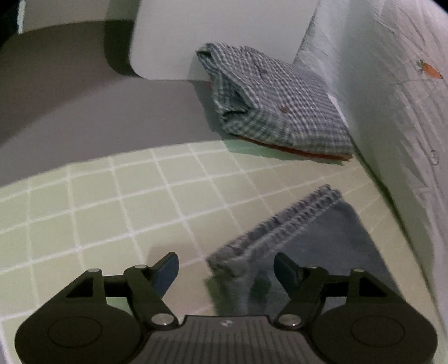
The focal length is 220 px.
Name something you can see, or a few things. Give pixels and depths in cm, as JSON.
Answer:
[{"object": "white panel", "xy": [221, 36], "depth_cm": 34.7}, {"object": "green grid sheet", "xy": [97, 204], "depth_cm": 16.8}, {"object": "pale quilt", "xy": [399, 117], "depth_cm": 31.3}, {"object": "folded checked shirt", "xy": [272, 108], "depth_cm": 25.8}]

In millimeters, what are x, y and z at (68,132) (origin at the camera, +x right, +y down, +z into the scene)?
(-187, -66, 207)

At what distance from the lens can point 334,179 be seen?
32.9cm

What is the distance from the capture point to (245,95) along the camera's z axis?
24.9 centimetres

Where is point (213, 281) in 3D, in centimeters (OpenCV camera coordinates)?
(-0.9, 8.0, 16.1)

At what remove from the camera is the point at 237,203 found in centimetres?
22.3

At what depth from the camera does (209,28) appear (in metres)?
0.324

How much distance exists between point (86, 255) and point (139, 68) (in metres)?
0.321

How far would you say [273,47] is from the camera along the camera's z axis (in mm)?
413

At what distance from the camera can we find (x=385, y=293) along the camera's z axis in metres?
0.062

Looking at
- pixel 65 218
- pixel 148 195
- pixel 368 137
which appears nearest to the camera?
pixel 65 218

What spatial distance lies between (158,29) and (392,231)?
0.558m

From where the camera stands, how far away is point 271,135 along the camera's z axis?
26.9cm

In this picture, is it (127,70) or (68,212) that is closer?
(68,212)

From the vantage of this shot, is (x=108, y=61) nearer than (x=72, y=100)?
No

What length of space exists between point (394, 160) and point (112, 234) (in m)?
0.493

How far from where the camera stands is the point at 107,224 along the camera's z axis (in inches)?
6.31

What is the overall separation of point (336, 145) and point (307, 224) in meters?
0.176
